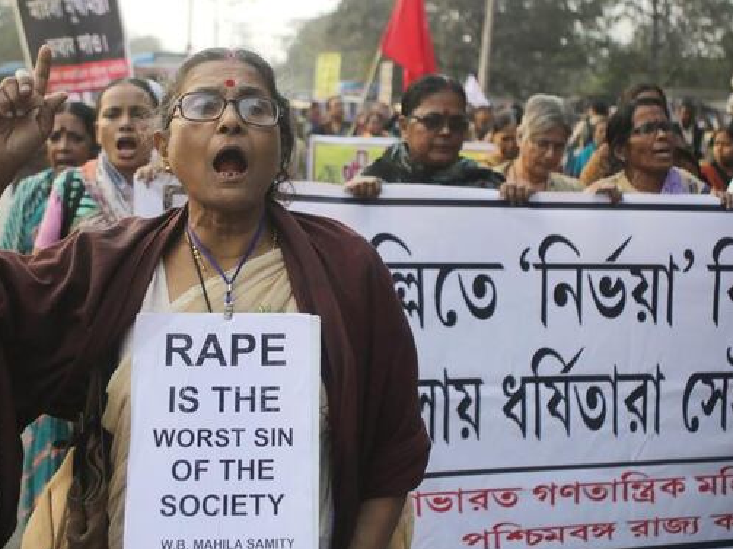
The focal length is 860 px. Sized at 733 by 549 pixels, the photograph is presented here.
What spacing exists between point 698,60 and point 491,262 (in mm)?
45206

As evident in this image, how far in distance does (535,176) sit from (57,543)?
2918 millimetres

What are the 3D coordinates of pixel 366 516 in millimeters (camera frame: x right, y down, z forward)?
(-1, 465, 1663)

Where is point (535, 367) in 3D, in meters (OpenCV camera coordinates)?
(0.57, 0.31, 2.90)

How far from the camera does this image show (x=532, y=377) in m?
2.89

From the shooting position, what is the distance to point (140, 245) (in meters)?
1.65

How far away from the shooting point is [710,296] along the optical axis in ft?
10.1

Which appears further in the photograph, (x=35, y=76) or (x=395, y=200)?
(x=395, y=200)

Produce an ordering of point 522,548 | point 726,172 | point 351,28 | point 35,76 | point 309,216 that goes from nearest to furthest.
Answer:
point 35,76, point 309,216, point 522,548, point 726,172, point 351,28

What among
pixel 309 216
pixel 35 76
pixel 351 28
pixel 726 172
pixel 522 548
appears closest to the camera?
pixel 35 76

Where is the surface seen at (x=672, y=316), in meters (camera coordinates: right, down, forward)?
(1.07, 0.15, 3.04)

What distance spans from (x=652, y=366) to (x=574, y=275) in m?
0.41

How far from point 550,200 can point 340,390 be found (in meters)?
1.61

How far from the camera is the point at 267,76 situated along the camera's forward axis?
1.70 meters

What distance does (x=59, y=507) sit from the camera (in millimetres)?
1648

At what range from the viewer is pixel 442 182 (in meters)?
3.38

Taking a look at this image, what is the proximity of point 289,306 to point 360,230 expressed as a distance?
1.19 meters

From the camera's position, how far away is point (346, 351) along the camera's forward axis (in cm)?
158

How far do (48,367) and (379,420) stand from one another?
0.63 metres

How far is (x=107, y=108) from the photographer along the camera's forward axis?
3.44 metres

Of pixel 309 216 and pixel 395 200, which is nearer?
pixel 309 216

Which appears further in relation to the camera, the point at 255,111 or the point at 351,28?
the point at 351,28

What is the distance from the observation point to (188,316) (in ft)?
5.12
